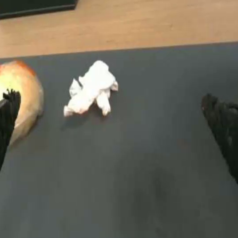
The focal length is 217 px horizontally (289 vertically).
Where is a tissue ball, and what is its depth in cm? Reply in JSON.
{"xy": [91, 88], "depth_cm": 25.5}
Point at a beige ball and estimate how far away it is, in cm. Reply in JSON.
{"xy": [27, 92], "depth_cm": 25.6}
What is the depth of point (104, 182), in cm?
21.6
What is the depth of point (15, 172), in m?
0.239
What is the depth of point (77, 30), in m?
0.422
